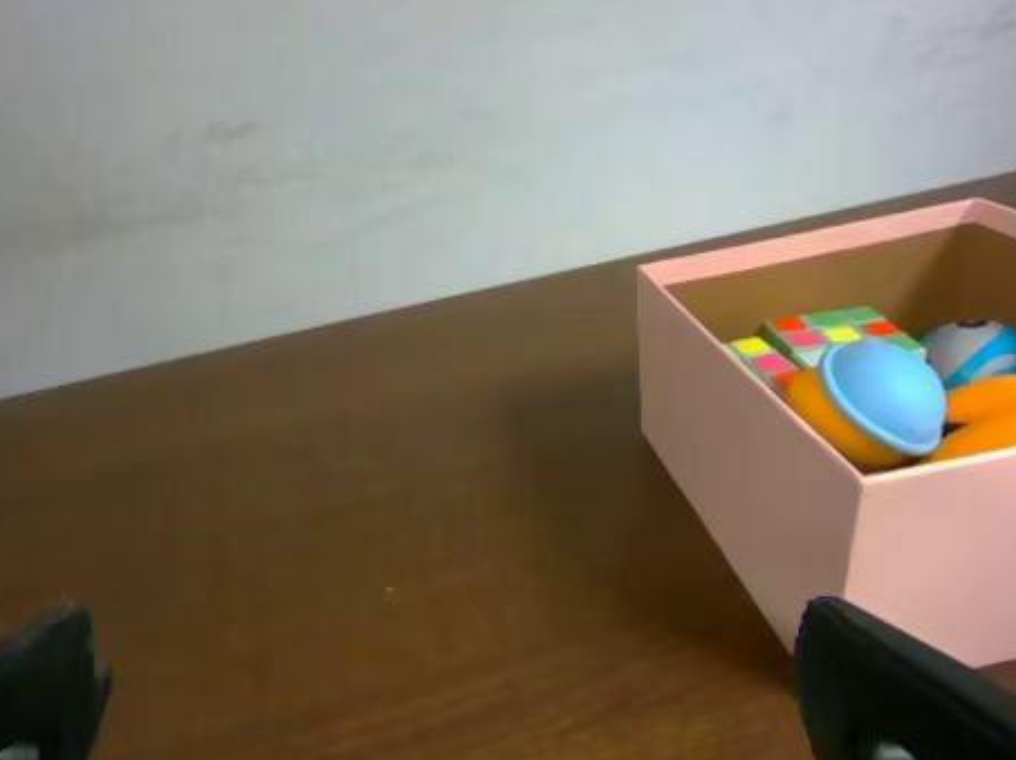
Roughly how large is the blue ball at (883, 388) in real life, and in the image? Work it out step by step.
Physical size ≈ 5.1 cm
Edges: (841, 346), (938, 442)
Apparent size = sqrt((938 - 841)^2 + (442 - 346)^2) = 136 px
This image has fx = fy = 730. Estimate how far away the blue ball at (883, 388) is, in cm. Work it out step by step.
Distance = focal length * physical size / apparent size = 730 * 5.1 / 136 = 27.4 cm
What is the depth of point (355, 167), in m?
0.572
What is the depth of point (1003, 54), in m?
0.633
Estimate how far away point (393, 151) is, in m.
0.572
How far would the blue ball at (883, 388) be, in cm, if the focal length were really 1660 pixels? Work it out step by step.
Distance = focal length * physical size / apparent size = 1660 * 5.1 / 136 = 62.2 cm
